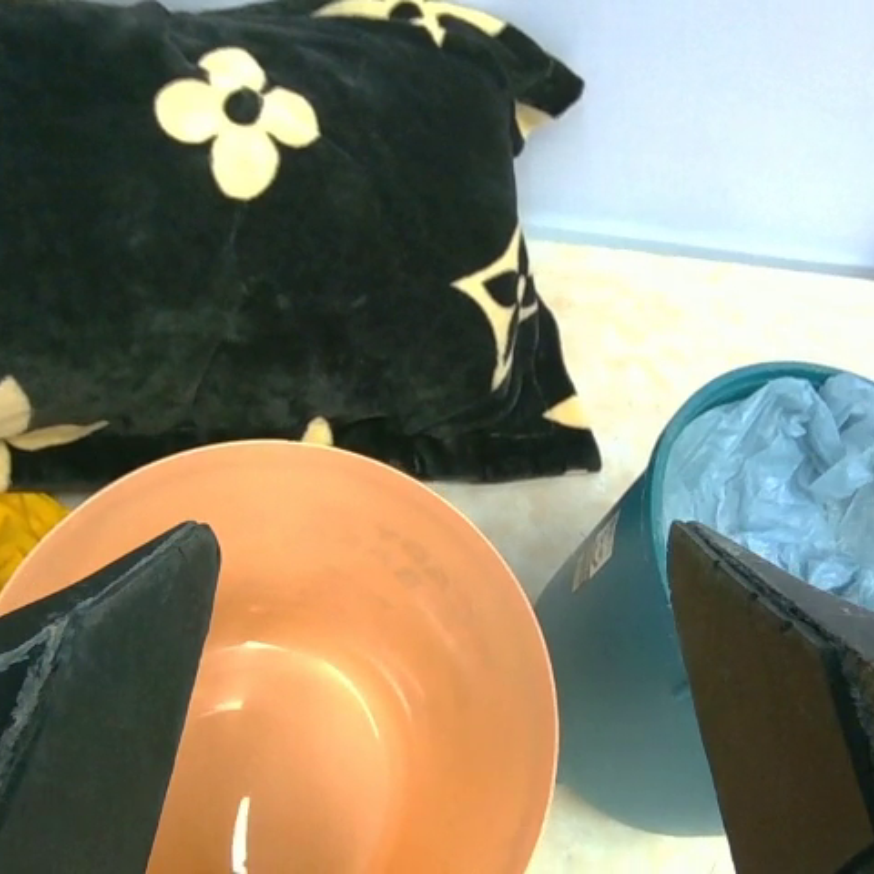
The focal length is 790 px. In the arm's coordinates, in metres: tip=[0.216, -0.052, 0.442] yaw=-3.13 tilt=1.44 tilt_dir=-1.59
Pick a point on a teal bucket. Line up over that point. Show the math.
Teal bucket: at (632, 751)
Spot straight below the gripper: (281, 813)
Gap right in the picture: about 0.180 m
Gap up in the picture: about 0.024 m
Picture right, in the arm's axes = (cos(yaw), sin(yaw)) = (cos(-3.13), sin(-3.13)) = (-1.000, -0.012)
Picture up, in the arm's axes = (-sin(yaw), cos(yaw)) = (0.012, -1.000)
Move = gap right * picture right + gap up * picture up = 0.180 * (-1.000, -0.012) + 0.024 * (0.012, -1.000) = (-0.180, -0.026) m
Goal = tip + move = (0.216, -0.052) + (-0.180, -0.026) = (0.036, -0.078) m
Distance to move = sqrt((-0.180)^2 + (-0.026)^2) = 0.182 m
Already lined up (within 0.02 m)? 0.182 >= 0.02, so no
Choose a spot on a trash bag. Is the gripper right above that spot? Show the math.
Trash bag: at (782, 463)
Spot straight below the gripper: (281, 813)
Gap right in the picture: about 0.248 m
Gap up in the picture: about 0.166 m
Picture right, in the arm's axes = (cos(yaw), sin(yaw)) = (cos(-3.13), sin(-3.13)) = (-1.000, -0.012)
Picture up, in the arm's axes = (-sin(yaw), cos(yaw)) = (0.012, -1.000)
Move = gap right * picture right + gap up * picture up = 0.248 * (-1.000, -0.012) + 0.166 * (0.012, -1.000) = (-0.246, -0.169) m
Goal = tip + move = (0.216, -0.052) + (-0.246, -0.169) = (-0.030, -0.221) m
Distance to move = sqrt((-0.246)^2 + (-0.169)^2) = 0.298 m
Lined up (within 0.02 m)? 0.298 >= 0.02, so no
